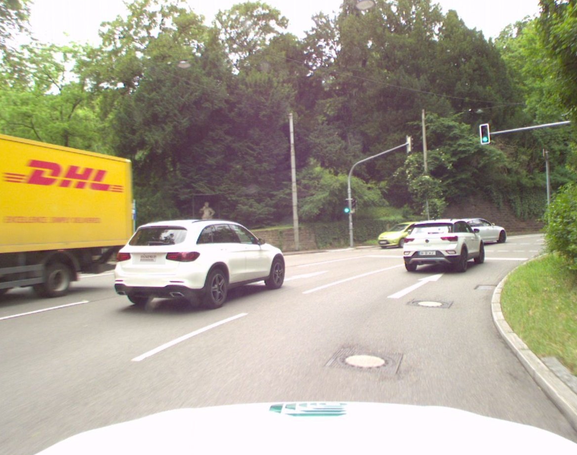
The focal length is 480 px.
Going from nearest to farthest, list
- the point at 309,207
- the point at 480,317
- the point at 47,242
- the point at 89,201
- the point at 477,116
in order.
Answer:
the point at 480,317
the point at 47,242
the point at 89,201
the point at 309,207
the point at 477,116

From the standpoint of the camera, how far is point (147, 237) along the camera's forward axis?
26.8ft

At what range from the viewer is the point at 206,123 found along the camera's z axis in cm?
3432

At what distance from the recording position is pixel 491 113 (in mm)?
38379

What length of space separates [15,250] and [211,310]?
13.5 ft

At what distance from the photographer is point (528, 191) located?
39.2m

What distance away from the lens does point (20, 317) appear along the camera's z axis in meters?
8.19

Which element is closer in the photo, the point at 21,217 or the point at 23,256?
the point at 21,217

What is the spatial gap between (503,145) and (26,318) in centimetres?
3568

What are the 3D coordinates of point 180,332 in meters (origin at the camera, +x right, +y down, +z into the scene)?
(-1.50, 1.44, 6.81)

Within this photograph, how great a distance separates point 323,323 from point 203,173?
29.1 m

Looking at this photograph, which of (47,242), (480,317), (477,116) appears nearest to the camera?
(480,317)

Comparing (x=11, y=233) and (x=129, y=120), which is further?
(x=129, y=120)

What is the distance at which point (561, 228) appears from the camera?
7996mm

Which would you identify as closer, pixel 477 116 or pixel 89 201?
pixel 89 201

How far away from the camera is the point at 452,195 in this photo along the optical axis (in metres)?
36.2

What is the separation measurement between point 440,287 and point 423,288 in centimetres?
39

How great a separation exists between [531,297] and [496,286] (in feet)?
8.43

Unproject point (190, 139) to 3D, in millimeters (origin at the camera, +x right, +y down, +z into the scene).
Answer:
(-7387, -6680, 36895)

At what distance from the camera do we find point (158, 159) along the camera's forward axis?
3588cm

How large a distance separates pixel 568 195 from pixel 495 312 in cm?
275

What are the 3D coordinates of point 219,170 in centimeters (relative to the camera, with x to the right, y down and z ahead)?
(-502, -415, 3549)

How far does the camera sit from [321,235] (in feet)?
108
